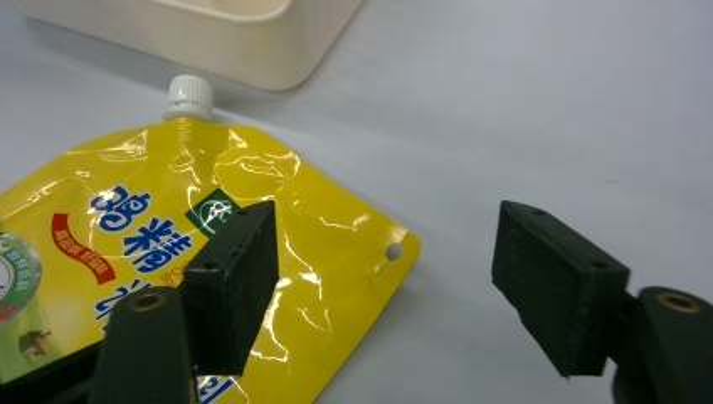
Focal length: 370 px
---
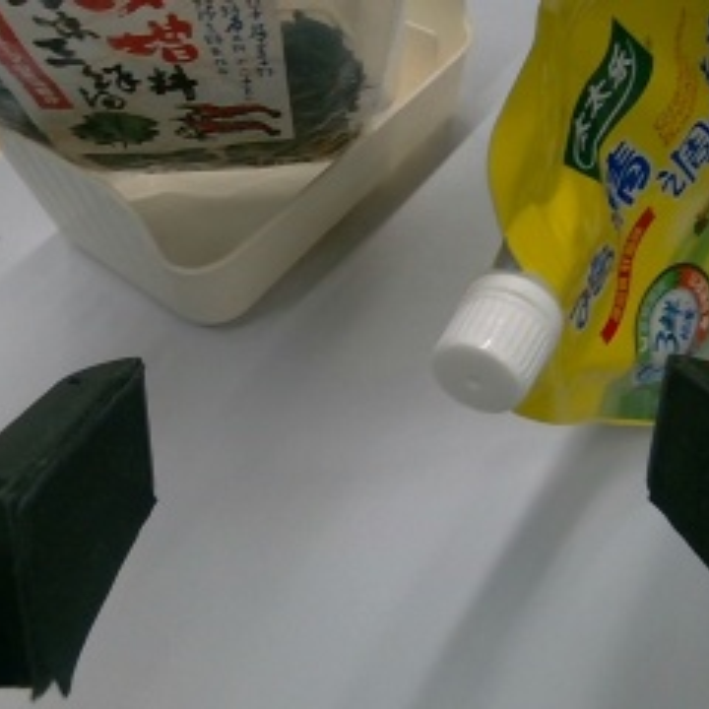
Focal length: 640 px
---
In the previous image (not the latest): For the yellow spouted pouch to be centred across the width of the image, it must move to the right.
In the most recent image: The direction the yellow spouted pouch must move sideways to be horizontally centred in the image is left.
